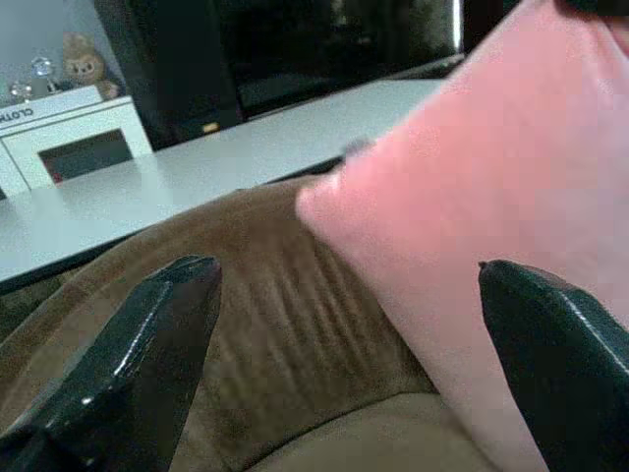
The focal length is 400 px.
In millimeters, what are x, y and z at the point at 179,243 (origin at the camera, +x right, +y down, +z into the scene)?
(-202, 8, 575)

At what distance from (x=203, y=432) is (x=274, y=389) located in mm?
108

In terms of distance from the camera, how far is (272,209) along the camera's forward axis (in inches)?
24.30

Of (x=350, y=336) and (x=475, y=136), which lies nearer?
(x=475, y=136)

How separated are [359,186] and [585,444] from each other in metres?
0.246

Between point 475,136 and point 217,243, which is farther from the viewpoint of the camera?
point 217,243

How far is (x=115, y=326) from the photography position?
68 millimetres

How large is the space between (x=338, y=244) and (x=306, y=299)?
278 millimetres

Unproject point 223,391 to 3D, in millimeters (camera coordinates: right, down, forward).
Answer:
(-131, 211, 545)

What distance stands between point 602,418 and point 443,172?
0.760ft

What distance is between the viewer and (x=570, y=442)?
70mm

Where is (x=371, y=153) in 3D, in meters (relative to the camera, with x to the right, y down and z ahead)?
(0.040, -0.063, 0.302)

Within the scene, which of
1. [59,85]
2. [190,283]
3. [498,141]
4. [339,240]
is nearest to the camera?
[190,283]

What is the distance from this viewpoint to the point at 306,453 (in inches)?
23.02

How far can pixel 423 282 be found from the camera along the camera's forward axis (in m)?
0.305

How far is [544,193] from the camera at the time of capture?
0.854 ft

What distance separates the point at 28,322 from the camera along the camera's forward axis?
49.4 cm

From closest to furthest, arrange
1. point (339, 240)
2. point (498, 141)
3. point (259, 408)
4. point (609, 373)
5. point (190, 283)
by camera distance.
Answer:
point (609, 373), point (190, 283), point (498, 141), point (339, 240), point (259, 408)

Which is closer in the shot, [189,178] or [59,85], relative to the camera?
[189,178]

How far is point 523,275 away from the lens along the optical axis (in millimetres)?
85

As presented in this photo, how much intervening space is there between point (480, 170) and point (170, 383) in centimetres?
24.9

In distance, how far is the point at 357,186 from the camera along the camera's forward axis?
30.1cm

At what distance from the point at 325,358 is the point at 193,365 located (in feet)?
1.757
